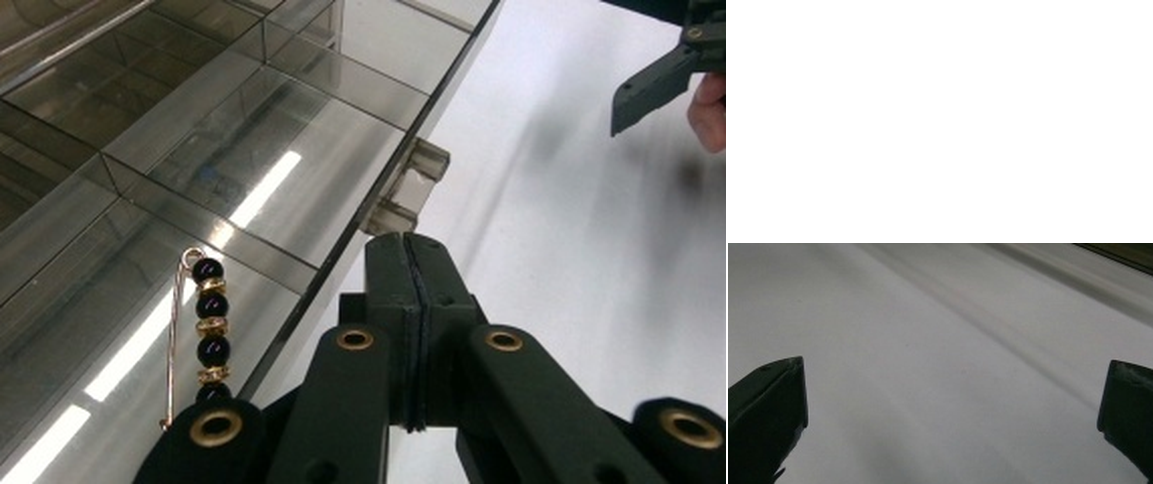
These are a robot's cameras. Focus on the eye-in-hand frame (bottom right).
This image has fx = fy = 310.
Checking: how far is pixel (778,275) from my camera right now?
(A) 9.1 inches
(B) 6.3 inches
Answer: (A)
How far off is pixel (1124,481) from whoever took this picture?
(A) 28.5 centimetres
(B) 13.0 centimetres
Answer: (B)
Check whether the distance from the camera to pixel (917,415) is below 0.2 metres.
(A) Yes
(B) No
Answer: (A)
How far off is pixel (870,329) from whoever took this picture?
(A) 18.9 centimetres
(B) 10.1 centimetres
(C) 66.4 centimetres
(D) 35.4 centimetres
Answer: (A)
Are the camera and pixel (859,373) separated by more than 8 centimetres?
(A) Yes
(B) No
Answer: (A)
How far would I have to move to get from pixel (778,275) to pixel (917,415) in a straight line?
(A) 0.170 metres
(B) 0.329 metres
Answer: (A)
